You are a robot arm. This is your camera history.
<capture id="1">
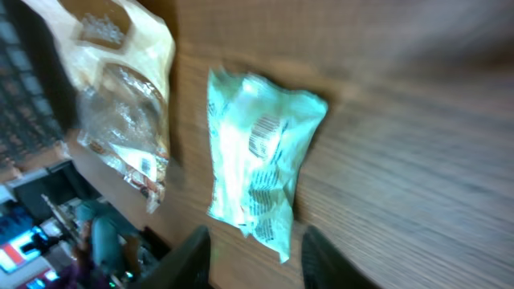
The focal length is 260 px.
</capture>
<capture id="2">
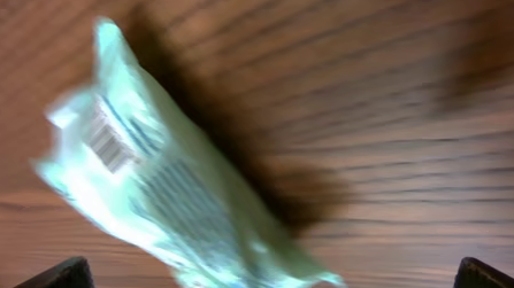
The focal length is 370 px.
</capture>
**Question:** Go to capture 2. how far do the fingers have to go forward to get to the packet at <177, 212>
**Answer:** 32 millimeters along the approach axis.

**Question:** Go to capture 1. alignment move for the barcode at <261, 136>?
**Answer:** 3 millimeters right and 15 millimeters up to line up with the barcode at <261, 136>.

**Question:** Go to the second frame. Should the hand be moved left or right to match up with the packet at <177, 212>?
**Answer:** Going by the photo, left.

